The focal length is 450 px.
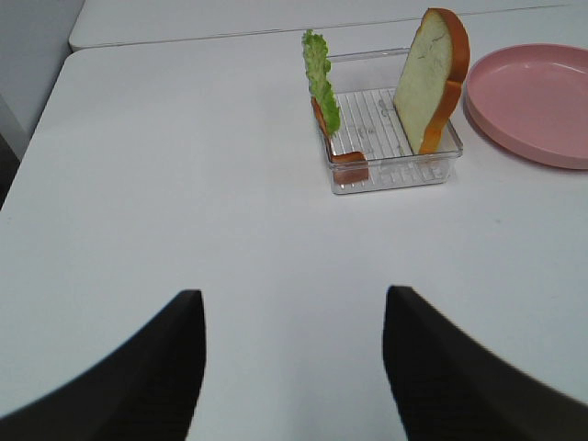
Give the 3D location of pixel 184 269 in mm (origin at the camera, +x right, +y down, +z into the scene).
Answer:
(-101, 64, 422)

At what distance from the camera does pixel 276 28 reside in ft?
2.309

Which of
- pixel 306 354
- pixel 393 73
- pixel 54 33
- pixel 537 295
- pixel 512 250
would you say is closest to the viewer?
pixel 306 354

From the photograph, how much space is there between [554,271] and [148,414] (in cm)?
41.7

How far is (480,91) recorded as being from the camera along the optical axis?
1.847ft

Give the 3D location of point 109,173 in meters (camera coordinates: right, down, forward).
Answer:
(-0.204, -0.031, 0.510)

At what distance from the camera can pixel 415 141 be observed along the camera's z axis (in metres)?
0.498

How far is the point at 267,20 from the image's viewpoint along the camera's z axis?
2.361 feet

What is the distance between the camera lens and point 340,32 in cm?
68.8

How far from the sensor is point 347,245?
0.432 m

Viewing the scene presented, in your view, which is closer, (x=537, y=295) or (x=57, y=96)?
(x=537, y=295)

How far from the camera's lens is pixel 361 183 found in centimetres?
46.5

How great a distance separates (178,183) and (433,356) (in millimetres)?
438

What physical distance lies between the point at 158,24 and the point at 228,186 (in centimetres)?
38.4

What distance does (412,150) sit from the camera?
0.514 metres

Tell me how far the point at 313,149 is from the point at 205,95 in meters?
0.177

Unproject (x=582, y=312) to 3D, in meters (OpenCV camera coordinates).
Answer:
(0.240, 0.093, 0.379)

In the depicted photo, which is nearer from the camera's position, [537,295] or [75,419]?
[75,419]

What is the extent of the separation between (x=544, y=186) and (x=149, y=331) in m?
0.476

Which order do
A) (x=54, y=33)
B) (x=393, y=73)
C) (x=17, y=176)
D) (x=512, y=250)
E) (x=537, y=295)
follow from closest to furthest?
(x=537, y=295), (x=512, y=250), (x=17, y=176), (x=393, y=73), (x=54, y=33)

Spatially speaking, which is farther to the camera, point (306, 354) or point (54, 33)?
point (54, 33)

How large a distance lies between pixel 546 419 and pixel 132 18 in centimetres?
80.6

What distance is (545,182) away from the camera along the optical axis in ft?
1.556
